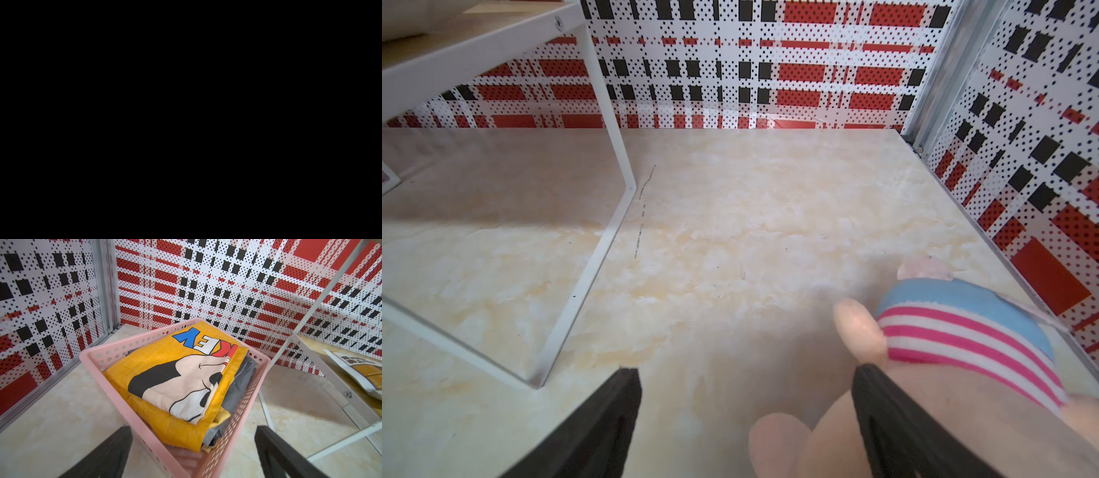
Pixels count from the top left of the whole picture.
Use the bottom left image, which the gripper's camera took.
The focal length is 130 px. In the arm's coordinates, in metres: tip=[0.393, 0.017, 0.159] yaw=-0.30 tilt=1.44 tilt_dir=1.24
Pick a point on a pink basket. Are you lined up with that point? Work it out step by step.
Pink basket: pixel (132, 340)
Going straight down, the gripper lands at: (177, 469)
Gap right in the image ≈ -0.114 m
Gap up in the image ≈ 0.199 m
Image right, in the arm's axes = (cos(yaw), sin(yaw)) = (cos(-0.30), sin(-0.30)) = (0.955, -0.296)
Image up, in the arm's axes = (-sin(yaw), cos(yaw)) = (0.296, 0.955)
Move = gap right × image right + gap up × image up = -0.114 × (0.955, -0.296) + 0.199 × (0.296, 0.955) = (-0.050, 0.224) m
Goal = tip + move = (0.393, 0.017) + (-0.050, 0.224) = (0.343, 0.241) m
Length of the move = √((-0.050)² + 0.224²) = 0.230 m
Lined up (within 0.02 m)? 0.230 ≥ 0.02, so no
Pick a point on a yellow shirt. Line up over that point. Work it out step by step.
Yellow shirt: pixel (165, 363)
Going straight down, the gripper lands at: (177, 469)
Gap right in the image ≈ -0.037 m
Gap up in the image ≈ 0.161 m
Image right, in the arm's axes = (cos(yaw), sin(yaw)) = (cos(-0.30), sin(-0.30)) = (0.955, -0.296)
Image up, in the arm's axes = (-sin(yaw), cos(yaw)) = (0.296, 0.955)
Move = gap right × image right + gap up × image up = -0.037 × (0.955, -0.296) + 0.161 × (0.296, 0.955) = (0.012, 0.165) m
Goal = tip + move = (0.393, 0.017) + (0.012, 0.165) = (0.405, 0.182) m
Length of the move = √(0.012² + 0.165²) = 0.165 m
Lined up to begin with (within 0.02 m)? 0.165 ≥ 0.02, so no
